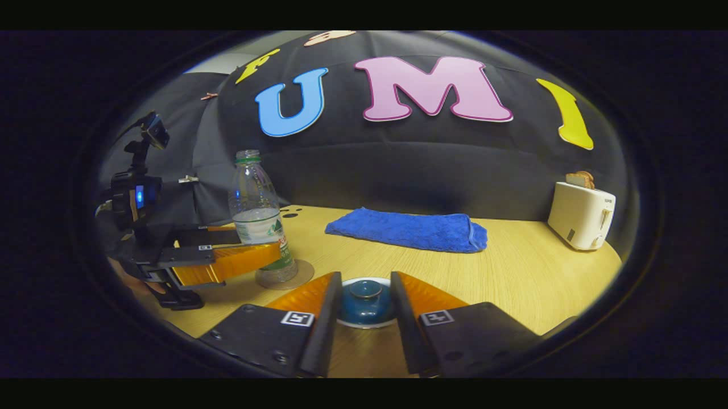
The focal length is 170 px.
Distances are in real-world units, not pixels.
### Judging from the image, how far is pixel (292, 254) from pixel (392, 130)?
38.5 cm.

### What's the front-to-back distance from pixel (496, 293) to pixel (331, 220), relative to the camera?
33.1 cm.

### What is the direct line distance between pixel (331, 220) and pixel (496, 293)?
44.0 cm.

